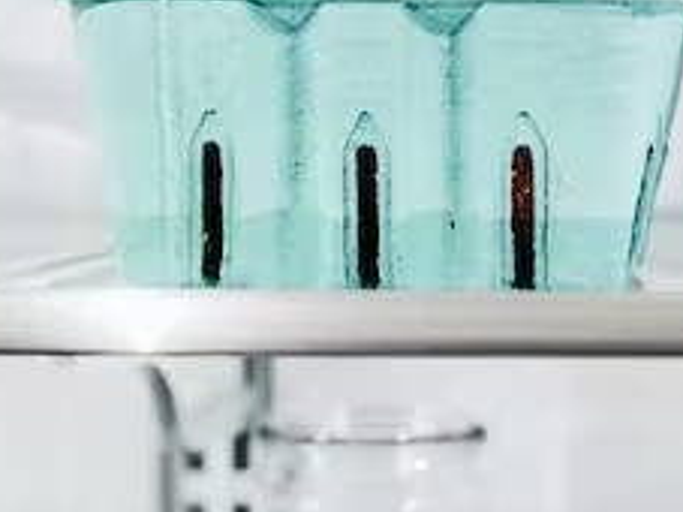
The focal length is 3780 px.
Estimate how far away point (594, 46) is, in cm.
83.4
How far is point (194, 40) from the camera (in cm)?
82.7
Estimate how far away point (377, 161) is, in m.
0.836
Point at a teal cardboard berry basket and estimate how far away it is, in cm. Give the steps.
Location: (383, 100)
Opposite edges: (94, 94), (672, 106)
Size in pixels = √((672 − 94)² + (106 − 94)²) = 578 px
Actual size ≈ 12.7 cm
Depth = focal length × actual size / size in pixels = 3780 × 12.7 / 578 = 83.1 cm
